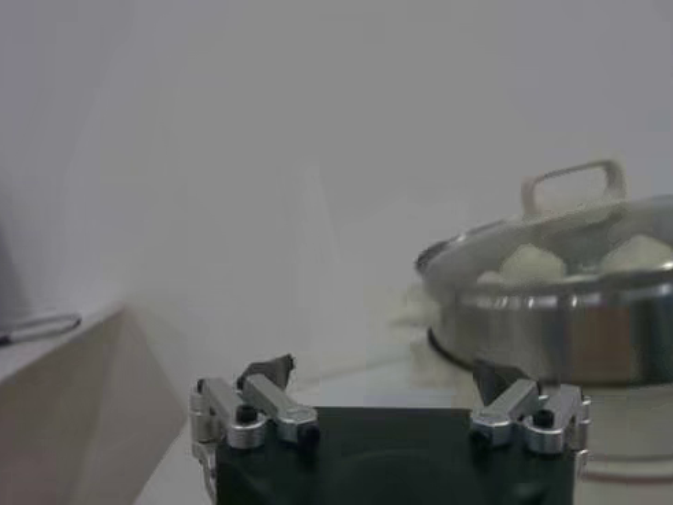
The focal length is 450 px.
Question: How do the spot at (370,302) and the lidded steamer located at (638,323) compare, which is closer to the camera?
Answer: The lidded steamer located at (638,323).

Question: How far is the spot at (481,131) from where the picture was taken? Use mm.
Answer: Approximately 668 mm.

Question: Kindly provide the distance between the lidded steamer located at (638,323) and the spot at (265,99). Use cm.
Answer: Approximately 57.5 cm.

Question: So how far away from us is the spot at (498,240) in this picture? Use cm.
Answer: Approximately 49.7 cm.

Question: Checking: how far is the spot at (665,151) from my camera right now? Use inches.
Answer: Approximately 25.8 in.

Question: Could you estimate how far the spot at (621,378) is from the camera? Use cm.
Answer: Approximately 26.5 cm.

